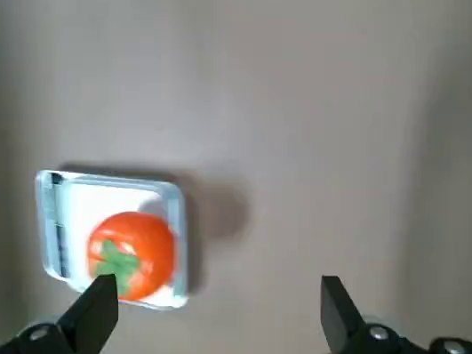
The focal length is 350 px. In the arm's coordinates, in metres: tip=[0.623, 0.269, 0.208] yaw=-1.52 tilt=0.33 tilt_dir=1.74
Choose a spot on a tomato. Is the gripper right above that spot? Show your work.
Tomato: at (131, 245)
Where the gripper would land: (297, 183)
Gap right in the picture ≈ -0.126 m
Gap up in the picture ≈ -0.043 m
Picture right, in the arm's axes = (cos(yaw), sin(yaw)) = (cos(-1.52), sin(-1.52)) = (0.051, -0.999)
Picture up, in the arm's axes = (-sin(yaw), cos(yaw)) = (0.999, 0.051)
Move = gap right · picture right + gap up · picture up = -0.126 · (0.051, -0.999) + (-0.043) · (0.999, 0.051) = (-0.049, 0.124) m
Goal = tip + move = (0.623, 0.269) + (-0.049, 0.124) = (0.574, 0.393) m
Length of the move = √((-0.049)² + 0.124²) = 0.133 m
Lined up (within 0.02 m)? 0.133 ≥ 0.02, so no
